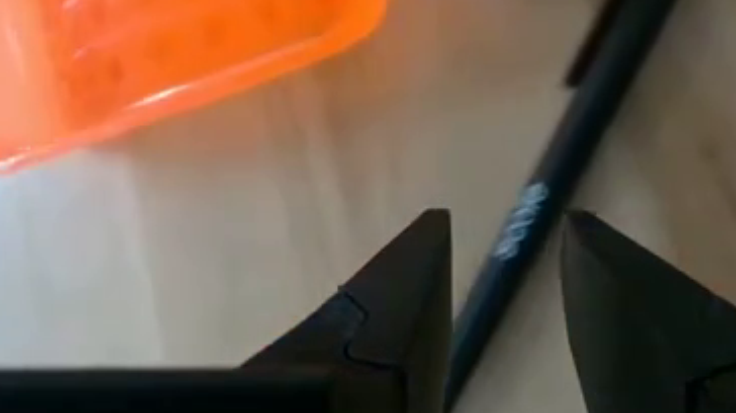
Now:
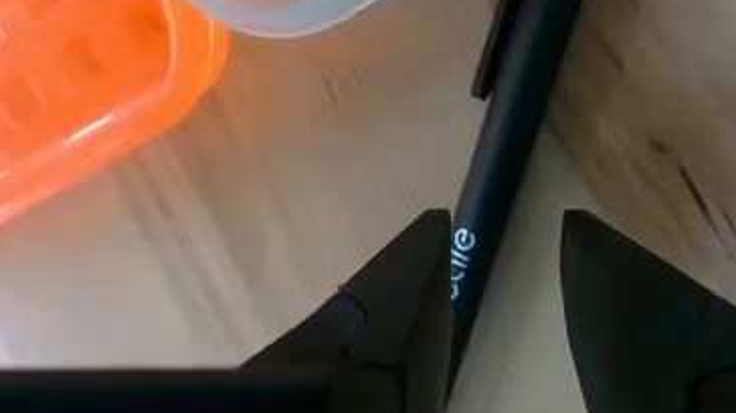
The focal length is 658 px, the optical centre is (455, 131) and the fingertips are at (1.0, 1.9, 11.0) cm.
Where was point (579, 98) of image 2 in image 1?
[649, 101]
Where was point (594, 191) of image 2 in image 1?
[649, 180]
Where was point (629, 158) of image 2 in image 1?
[682, 159]
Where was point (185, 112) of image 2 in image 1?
[339, 54]
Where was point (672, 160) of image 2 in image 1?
[718, 167]
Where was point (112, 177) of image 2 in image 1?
[264, 103]
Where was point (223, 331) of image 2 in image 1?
[321, 255]
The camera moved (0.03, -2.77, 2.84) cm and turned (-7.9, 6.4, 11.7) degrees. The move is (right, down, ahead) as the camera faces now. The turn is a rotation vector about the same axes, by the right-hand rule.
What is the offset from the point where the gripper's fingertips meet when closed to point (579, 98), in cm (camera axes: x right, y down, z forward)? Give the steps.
Match in image 1: (649, 101)
Lens distortion: small
With the camera's turn undone = (649, 101) rotated by (7.9, -6.4, -11.7) degrees = (556, -20)
Parallax in y = -20 - 98 = -118 px
Pixels from centre = -20 - 131 = -151 px
Depth = (focal length * move down - pixels from centre * move ahead) / parallax = (658 * (-2.77) - (-151) * 2.84) / (-118) = (-1822.66 - (-428.84)) / (-118) = -1393.82 / (-118) = 11.8 cm
Right of the camera = (x - centre x) * depth / focal length = (579 - 455) * 11.8 / 658 = 2.2 cm
Down from the camera = (y - centre y) * depth / focal length = (98 - 131) * 11.8 / 658 = -0.6 cm
From the fingertips = (right, down, depth) - fingertips = (2.2, -0.6, 11.8) - (1.0, 1.9, 11.0) = (1.2, -2.5, 0.8) cm
Between the fingers? no
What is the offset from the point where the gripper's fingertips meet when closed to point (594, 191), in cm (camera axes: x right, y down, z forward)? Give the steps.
Match in image 1: (649, 180)
Lens distortion: small
With the camera's turn undone = (649, 180) rotated by (7.9, -6.4, -11.7) degrees = (569, 57)
Parallax in y = 57 - 191 = -134 px
Pixels from centre = 57 - 131 = -74 px
Depth = (focal length * move down - pixels from centre * move ahead) / parallax = (658 * (-2.77) - (-74) * 2.84) / (-134) = (-1822.66 - (-210.16)) / (-134) = -1612.5 / (-134) = 12.0 cm
Right of the camera = (x - centre x) * depth / focal length = (594 - 455) * 12.0 / 658 = 2.5 cm
Down from the camera = (y - centre y) * depth / focal length = (191 - 131) * 12.0 / 658 = 1.1 cm
From the fingertips = (right, down, depth) - fingertips = (2.5, 1.1, 12.0) - (1.0, 1.9, 11.0) = (1.5, -0.8, 1.0) cm
Between the fingers? maybe
